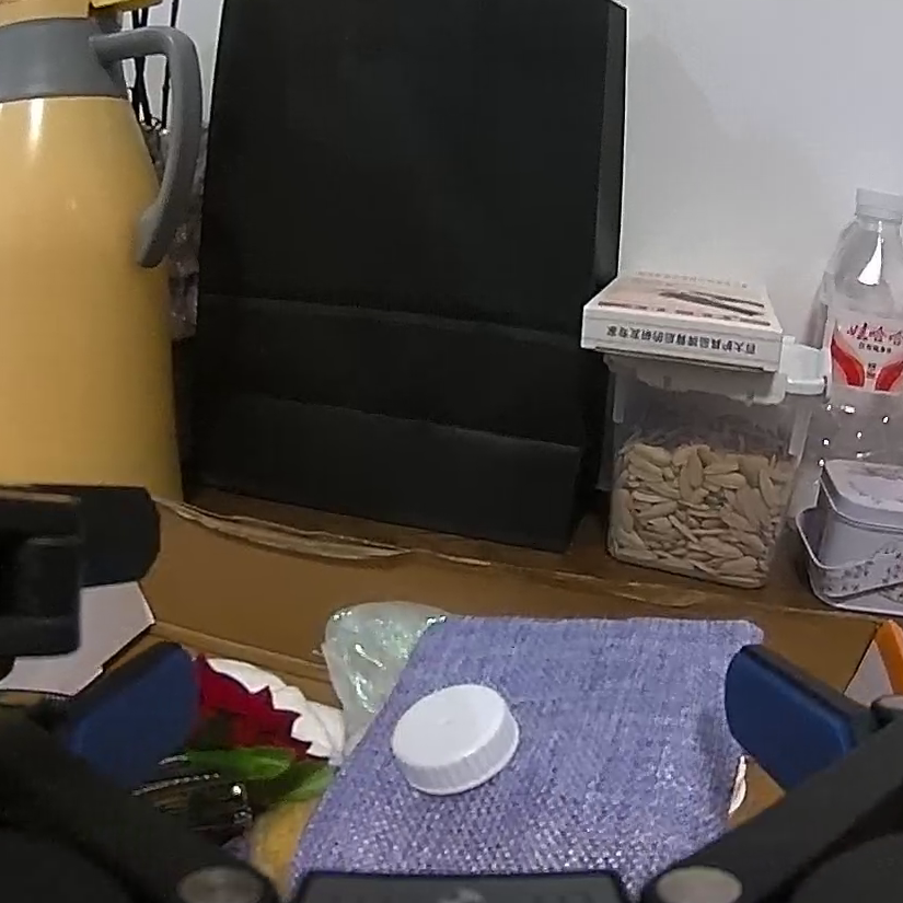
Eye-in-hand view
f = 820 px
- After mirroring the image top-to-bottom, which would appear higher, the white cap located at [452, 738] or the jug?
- The white cap
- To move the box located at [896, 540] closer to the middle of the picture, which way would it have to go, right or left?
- Left
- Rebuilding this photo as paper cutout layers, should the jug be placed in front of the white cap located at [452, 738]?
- No
